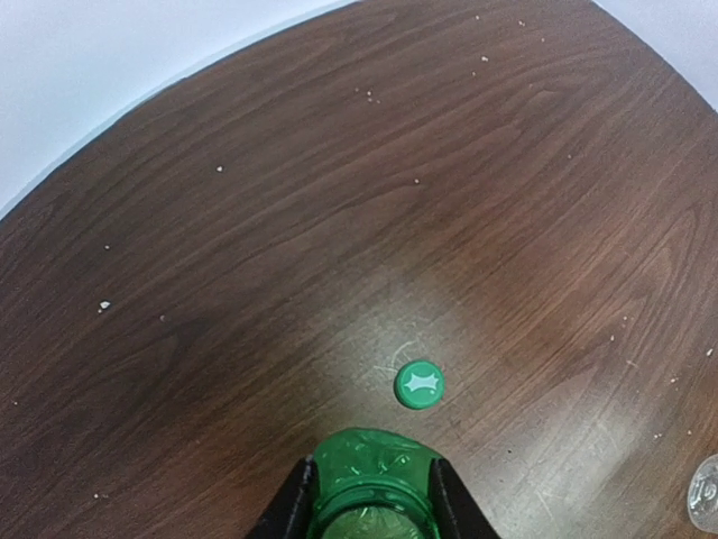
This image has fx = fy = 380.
At what distance from the camera does the spot at pixel 652,107 appear? 334 millimetres
At what distance from the camera does the spot at pixel 321,352 appear? 234 millimetres
At what distance from the camera does the spot at pixel 227,350 appear? 231 millimetres
At what distance from the camera does the spot at pixel 605,268 appear? 260 millimetres
At what distance from the camera does the spot at pixel 48,168 appear? 276 millimetres
